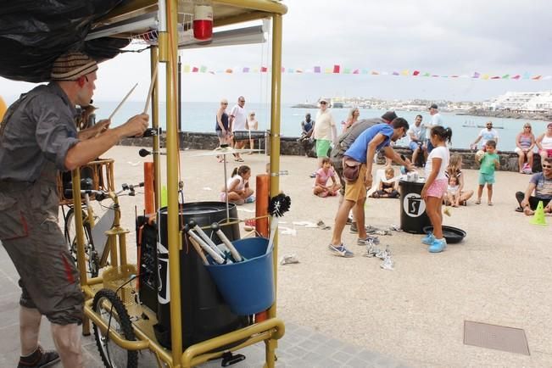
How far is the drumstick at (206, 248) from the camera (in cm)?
239.1
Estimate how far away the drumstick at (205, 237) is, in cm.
243.8
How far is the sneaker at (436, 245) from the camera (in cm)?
582.8
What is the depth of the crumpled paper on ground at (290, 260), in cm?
535.9
